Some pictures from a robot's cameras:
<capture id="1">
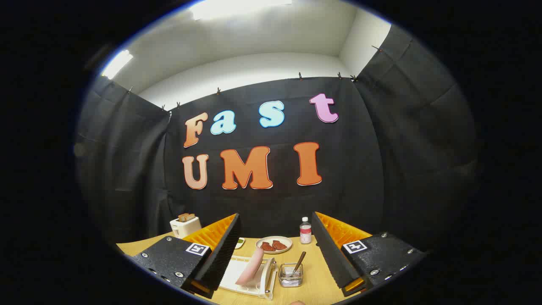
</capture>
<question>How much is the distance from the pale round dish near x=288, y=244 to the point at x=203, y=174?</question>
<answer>about 764 mm</answer>
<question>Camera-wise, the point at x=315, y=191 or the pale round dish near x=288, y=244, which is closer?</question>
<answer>the pale round dish near x=288, y=244</answer>
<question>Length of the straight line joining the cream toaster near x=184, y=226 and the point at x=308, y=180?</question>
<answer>about 784 mm</answer>
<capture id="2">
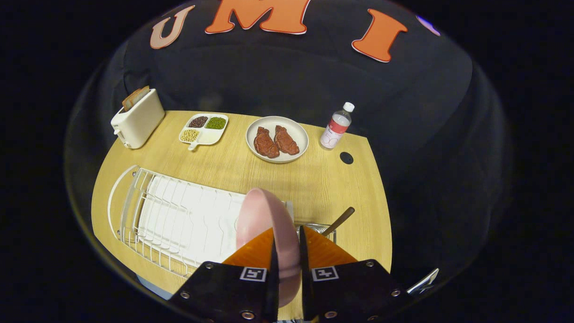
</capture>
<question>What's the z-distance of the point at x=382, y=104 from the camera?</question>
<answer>about 471 mm</answer>
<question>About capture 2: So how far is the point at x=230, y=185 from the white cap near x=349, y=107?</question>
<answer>about 378 mm</answer>
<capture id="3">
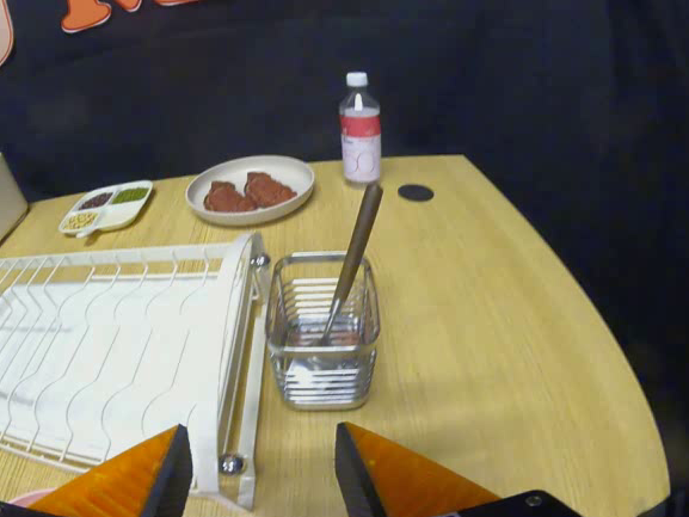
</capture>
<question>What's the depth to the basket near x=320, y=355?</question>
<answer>about 239 mm</answer>
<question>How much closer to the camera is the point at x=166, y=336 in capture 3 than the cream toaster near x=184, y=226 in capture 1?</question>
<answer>212 mm</answer>
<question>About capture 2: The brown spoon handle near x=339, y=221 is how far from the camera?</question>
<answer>about 229 mm</answer>
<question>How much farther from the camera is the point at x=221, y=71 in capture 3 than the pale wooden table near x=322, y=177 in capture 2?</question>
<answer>163 mm</answer>
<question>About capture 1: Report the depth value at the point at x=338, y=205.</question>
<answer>about 739 mm</answer>
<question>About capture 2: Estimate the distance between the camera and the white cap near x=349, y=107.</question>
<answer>about 353 mm</answer>
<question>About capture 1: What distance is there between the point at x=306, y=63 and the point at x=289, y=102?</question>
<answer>about 1212 mm</answer>
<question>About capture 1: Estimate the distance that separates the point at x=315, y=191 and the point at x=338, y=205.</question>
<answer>about 189 mm</answer>
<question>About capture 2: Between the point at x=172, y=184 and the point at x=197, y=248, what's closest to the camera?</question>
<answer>the point at x=197, y=248</answer>
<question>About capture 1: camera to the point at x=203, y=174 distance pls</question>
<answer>about 910 mm</answer>
